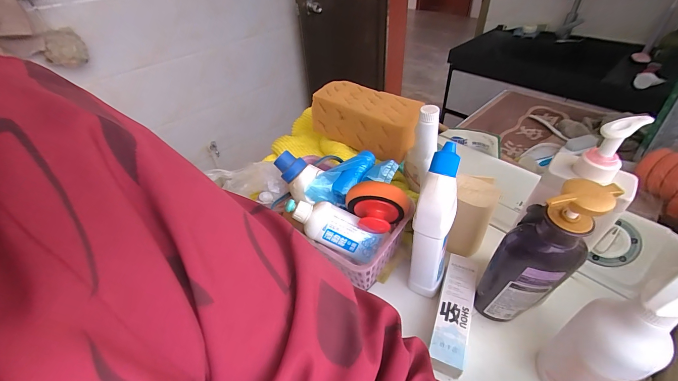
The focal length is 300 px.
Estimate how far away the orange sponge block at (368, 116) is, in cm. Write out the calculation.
Endpoints: (311, 105), (414, 134)
Real size: about 22.4 cm
Size in the image = sqrt((414 - 311)^2 + (134 - 105)^2) = 107 px
Depth = focal length * real size / size in the image = 300 * 22.4 / 107 = 62.8 cm
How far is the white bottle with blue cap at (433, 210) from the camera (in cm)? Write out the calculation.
Endpoints: (450, 141), (418, 294)
Real size: about 20.7 cm
Size in the image = sqrt((450 - 418)^2 + (294 - 141)^2) = 156 px
Depth = focal length * real size / size in the image = 300 * 20.7 / 156 = 39.8 cm
